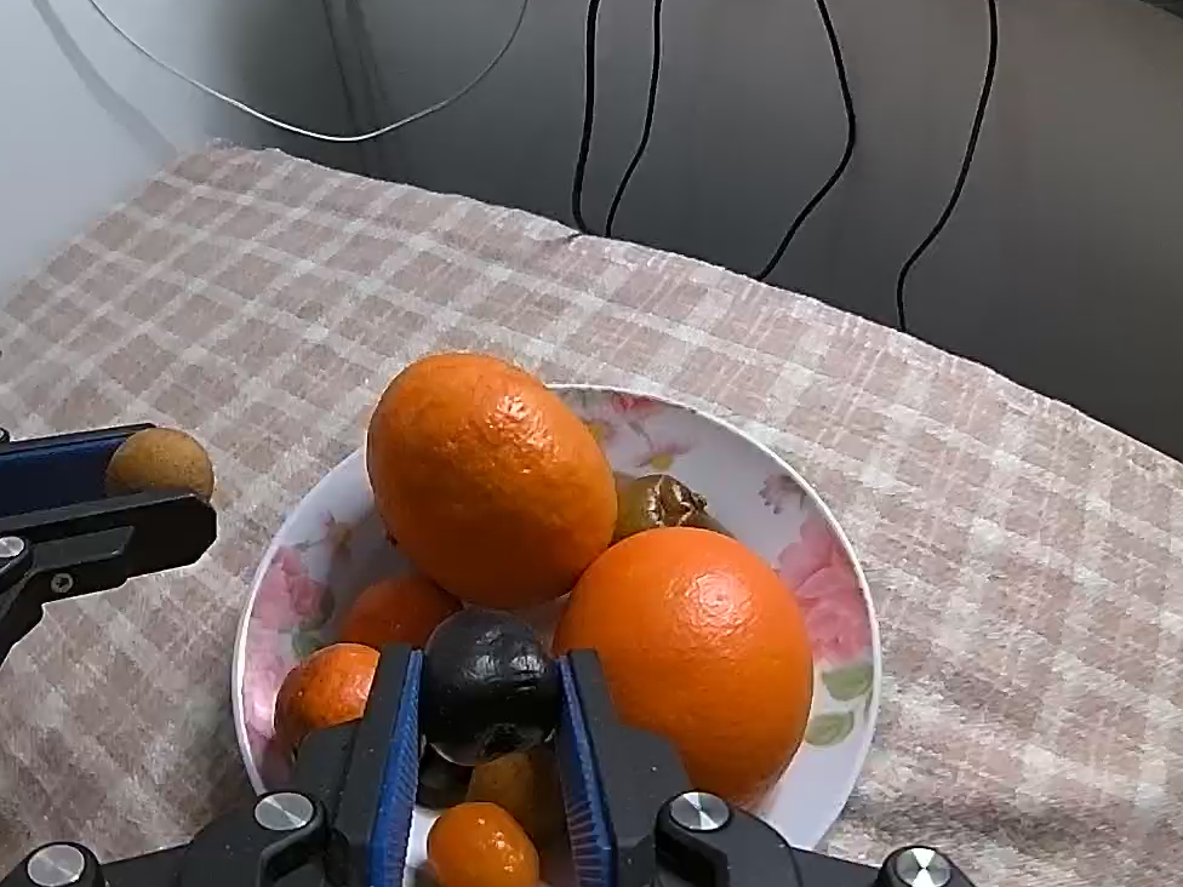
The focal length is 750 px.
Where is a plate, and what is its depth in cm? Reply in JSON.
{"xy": [330, 549], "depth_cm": 23.0}
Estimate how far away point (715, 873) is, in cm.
6.4
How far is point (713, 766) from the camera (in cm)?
14.3
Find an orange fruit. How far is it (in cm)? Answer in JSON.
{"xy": [491, 478], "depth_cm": 17.5}
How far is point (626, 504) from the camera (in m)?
0.21
